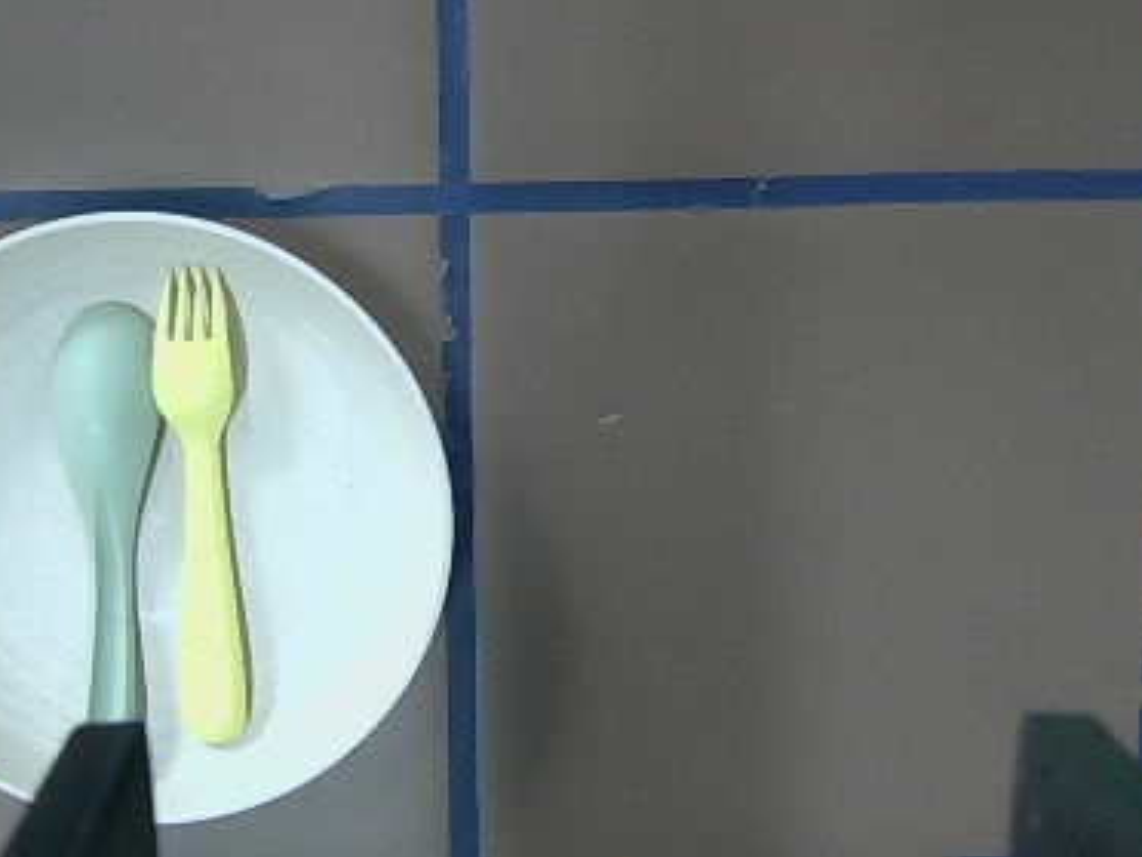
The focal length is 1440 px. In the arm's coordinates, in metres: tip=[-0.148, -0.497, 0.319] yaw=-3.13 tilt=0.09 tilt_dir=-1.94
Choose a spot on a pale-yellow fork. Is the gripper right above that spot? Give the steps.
Pale-yellow fork: pixel (198, 514)
Spot straight below the gripper: (501, 409)
Offset right in the image ~ -0.099 m
Offset up in the image ~ -0.031 m
Image right, in the arm's axes = (cos(yaw), sin(yaw)) = (cos(-3.13), sin(-3.13)) = (-1.000, -0.012)
Image up, in the arm's axes = (-sin(yaw), cos(yaw)) = (0.012, -1.000)
Move = offset right * image right + offset up * image up = -0.099 * (-1.000, -0.012) + (-0.031) * (0.012, -1.000) = (0.099, 0.032) m
Goal = tip + move = (-0.148, -0.497) + (0.099, 0.032) = (-0.049, -0.465) m
Length of the move = sqrt(0.099**2 + 0.032**2) = 0.104 m
Lined up (within 0.02 m)? 0.104 >= 0.02, so no
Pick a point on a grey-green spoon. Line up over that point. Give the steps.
Grey-green spoon: pixel (105, 496)
Spot straight below the gripper: (501, 409)
Offset right in the image ~ -0.129 m
Offset up in the image ~ -0.024 m
Image right, in the arm's axes = (cos(yaw), sin(yaw)) = (cos(-3.13), sin(-3.13)) = (-1.000, -0.012)
Image up, in the arm's axes = (-sin(yaw), cos(yaw)) = (0.012, -1.000)
Move = offset right * image right + offset up * image up = -0.129 * (-1.000, -0.012) + (-0.024) * (0.012, -1.000) = (0.129, 0.026) m
Goal = tip + move = (-0.148, -0.497) + (0.129, 0.026) = (-0.019, -0.471) m
Length of the move = sqrt(0.129**2 + 0.026**2) = 0.132 m
Lined up before moving (within 0.02 m)? 0.132 >= 0.02, so no
